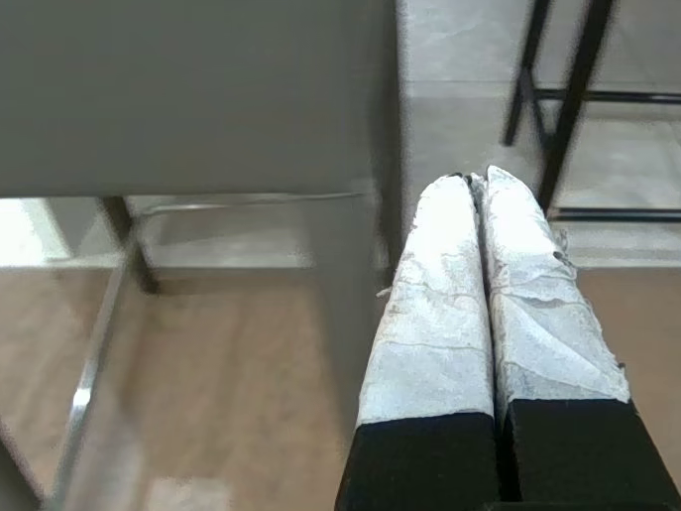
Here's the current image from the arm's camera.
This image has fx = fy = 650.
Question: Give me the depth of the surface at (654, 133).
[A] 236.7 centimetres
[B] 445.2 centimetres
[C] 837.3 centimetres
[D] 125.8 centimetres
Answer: [D] 125.8 centimetres

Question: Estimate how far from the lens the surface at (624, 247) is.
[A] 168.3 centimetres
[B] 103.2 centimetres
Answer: [B] 103.2 centimetres

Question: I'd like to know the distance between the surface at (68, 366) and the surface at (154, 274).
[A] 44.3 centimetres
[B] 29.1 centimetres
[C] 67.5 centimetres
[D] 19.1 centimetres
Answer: [D] 19.1 centimetres

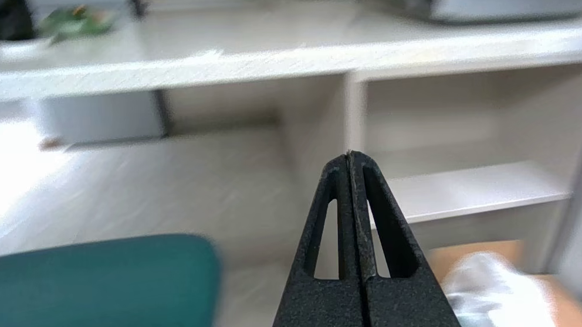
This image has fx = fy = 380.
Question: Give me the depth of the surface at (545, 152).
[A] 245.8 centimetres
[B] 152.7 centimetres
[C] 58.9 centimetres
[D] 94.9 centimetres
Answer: [D] 94.9 centimetres

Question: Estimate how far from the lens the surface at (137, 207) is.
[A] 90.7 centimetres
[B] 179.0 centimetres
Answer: [B] 179.0 centimetres

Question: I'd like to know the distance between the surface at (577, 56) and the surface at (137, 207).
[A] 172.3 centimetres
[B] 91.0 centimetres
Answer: [A] 172.3 centimetres

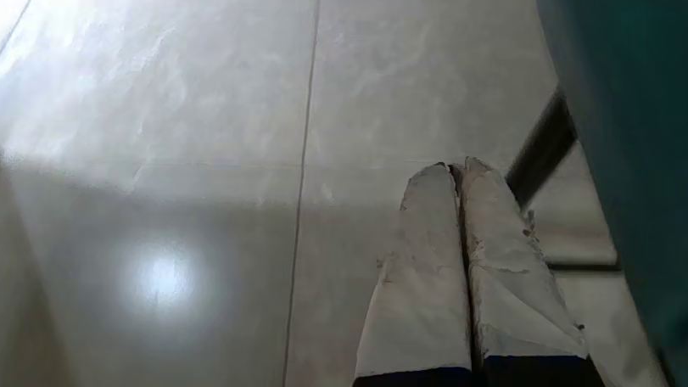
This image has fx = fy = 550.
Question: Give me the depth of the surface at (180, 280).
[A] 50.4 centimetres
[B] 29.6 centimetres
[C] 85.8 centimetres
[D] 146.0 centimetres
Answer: [C] 85.8 centimetres

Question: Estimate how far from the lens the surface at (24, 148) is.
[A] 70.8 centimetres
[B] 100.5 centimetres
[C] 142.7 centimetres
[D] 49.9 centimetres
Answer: [B] 100.5 centimetres

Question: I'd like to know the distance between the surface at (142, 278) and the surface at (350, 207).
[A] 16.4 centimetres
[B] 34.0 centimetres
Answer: [B] 34.0 centimetres

